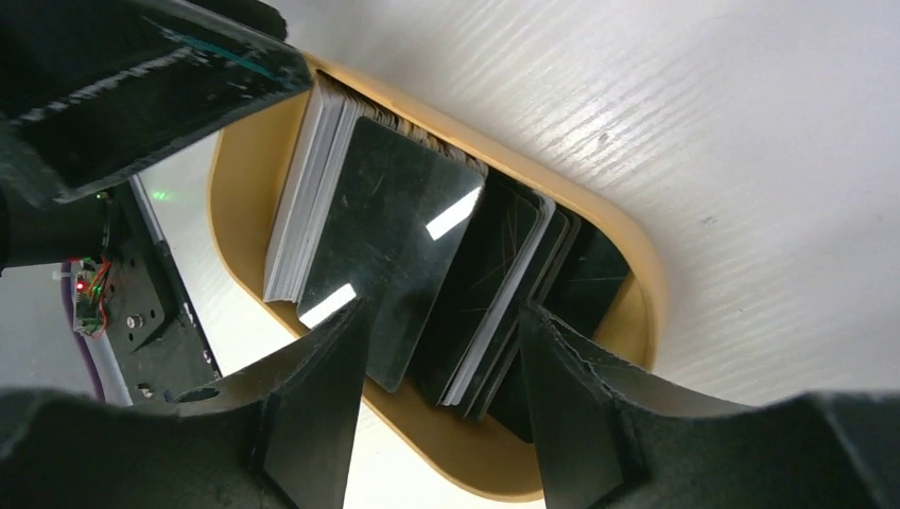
How far ahead of the fingertips is the black card located at (408, 191), measured along the gripper's pointing direction, in centimeters? No need to be exact. Answer in JSON. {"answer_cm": 3}
Hey, is the tan tray located at (477, 453) within 8 cm of your fingertips right now? Answer in JSON. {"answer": true}
What lateral offset do the fingertips have to make up to be aligned with the black card located at (408, 191), in centimeters? No need to be exact. Answer in JSON. Use signs: + is right. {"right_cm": -1}
